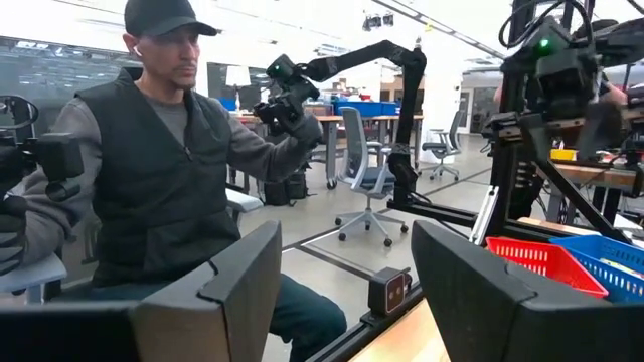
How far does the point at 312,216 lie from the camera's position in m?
3.40

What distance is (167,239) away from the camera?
2.543 ft

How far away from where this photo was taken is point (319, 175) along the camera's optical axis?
15.717ft

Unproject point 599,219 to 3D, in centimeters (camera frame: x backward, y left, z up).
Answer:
(-58.5, -50.6, -7.3)

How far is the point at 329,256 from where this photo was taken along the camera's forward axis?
249.4 cm

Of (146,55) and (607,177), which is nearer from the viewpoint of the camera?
(146,55)

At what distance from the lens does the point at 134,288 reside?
76.8 centimetres

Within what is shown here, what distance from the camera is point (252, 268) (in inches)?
2.94

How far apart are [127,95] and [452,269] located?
811 millimetres

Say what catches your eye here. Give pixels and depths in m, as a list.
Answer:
- person (162, 171): 0.737 m

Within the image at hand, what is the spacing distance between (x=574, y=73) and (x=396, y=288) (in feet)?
1.18

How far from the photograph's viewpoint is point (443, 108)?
16.585 feet

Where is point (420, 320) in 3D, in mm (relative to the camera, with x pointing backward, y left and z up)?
(-422, -130, -183)

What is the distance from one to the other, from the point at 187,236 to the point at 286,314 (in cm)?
31.3

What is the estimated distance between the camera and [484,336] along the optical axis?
68 millimetres

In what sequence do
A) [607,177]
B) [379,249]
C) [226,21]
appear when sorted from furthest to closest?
[226,21] > [379,249] > [607,177]

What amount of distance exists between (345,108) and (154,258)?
213.6cm
